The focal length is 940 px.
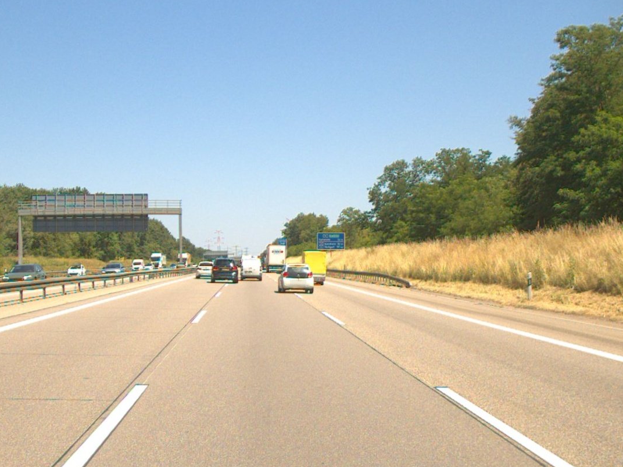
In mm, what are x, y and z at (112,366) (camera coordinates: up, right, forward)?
(-1794, -2807, 13076)

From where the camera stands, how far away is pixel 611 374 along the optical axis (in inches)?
519

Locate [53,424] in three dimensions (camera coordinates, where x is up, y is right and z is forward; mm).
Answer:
(-1671, -2366, 8483)

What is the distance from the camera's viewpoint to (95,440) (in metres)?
8.11

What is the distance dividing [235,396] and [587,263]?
2732 cm

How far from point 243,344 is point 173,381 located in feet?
17.3

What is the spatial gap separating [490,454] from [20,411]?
467 centimetres

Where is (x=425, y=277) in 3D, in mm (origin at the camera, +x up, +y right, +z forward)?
(-2797, 7520, 62508)

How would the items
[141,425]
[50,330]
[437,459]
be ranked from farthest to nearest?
[50,330] > [141,425] > [437,459]

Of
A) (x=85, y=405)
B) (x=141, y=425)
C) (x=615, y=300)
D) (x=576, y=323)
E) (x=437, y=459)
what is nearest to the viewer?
(x=437, y=459)

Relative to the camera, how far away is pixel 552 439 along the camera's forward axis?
26.5 ft

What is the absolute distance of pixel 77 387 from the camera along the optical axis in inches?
429

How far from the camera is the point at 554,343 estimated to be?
18.2 meters

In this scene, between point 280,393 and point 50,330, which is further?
point 50,330

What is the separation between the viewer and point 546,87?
6433 cm

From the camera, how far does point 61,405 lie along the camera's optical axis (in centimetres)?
955

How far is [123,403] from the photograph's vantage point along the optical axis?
33.2 feet

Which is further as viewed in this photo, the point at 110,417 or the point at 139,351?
the point at 139,351

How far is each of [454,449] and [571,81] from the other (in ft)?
203

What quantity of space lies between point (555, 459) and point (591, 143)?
56.2m

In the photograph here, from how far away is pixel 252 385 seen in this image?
11.3 m

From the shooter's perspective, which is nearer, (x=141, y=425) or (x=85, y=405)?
(x=141, y=425)

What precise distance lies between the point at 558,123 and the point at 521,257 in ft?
85.0
